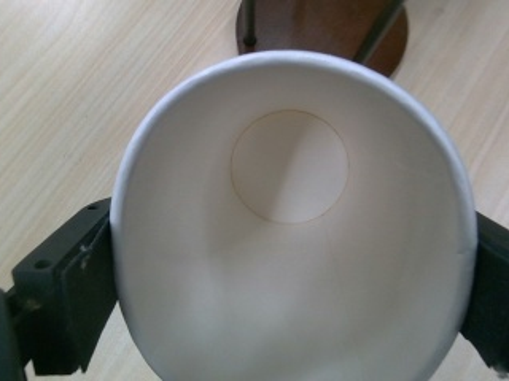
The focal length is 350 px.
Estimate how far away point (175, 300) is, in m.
0.093
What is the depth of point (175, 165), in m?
0.093
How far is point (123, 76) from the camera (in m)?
0.228
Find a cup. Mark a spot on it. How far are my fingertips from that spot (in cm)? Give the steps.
Where the fingertips would meet: at (266, 213), depth ~ 11.4 cm
Cup: at (293, 230), depth ~ 13.8 cm
Forward = object depth - fingertip depth = 13.8 - 11.4 = 2.4 cm
Right of the fingertips ~ 1.3 cm
Down from the fingertips ~ 0.9 cm
Distance = sqrt(forward**2 + right**2 + down**2) = sqrt(2.4**2 + 1.3**2 + 0.9**2) = 2.9 cm
